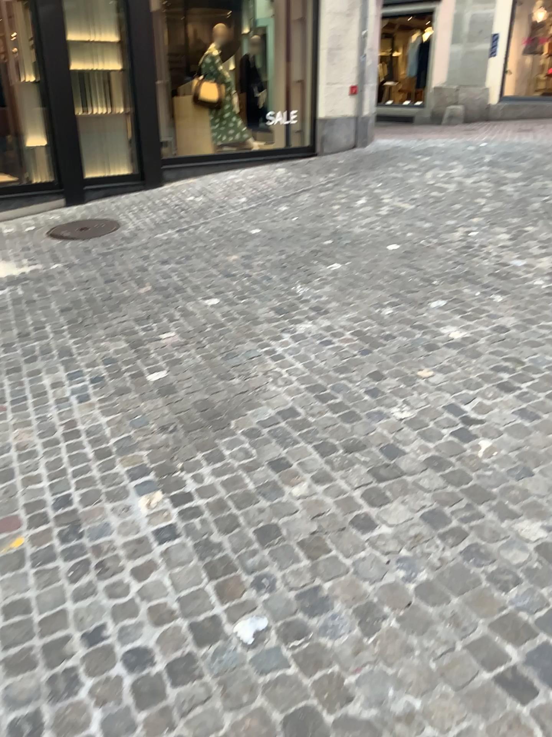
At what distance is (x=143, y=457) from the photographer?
2.56 meters

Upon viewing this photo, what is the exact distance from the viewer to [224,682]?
1.58 metres

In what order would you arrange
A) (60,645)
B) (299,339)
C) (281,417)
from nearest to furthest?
1. (60,645)
2. (281,417)
3. (299,339)

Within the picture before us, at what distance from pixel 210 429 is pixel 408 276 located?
2123 mm

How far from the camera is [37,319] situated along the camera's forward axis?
418 cm

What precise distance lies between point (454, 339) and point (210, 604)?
2.01m

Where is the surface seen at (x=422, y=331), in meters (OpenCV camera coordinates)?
(0.82, -0.16, 3.39)

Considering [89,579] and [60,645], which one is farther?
[89,579]

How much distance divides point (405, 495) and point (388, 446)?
308 mm

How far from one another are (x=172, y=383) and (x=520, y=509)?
1.78 metres

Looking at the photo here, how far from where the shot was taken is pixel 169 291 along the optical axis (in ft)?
14.7

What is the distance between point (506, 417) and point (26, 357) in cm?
269

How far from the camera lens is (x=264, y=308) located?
13.0 feet

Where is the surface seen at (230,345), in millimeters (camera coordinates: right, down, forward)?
(-256, -85, 3496)

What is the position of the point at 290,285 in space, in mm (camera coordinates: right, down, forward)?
(110, -531, 4309)

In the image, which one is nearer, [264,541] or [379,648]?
[379,648]

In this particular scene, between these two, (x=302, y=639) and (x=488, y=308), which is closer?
(x=302, y=639)

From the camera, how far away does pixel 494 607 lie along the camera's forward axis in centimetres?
171

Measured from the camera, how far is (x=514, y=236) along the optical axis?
475 cm

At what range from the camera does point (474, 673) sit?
154 cm

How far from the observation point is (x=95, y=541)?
6.93 ft

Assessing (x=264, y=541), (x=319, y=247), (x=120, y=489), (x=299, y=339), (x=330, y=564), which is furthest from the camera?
(x=319, y=247)

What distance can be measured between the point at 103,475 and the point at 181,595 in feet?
2.58
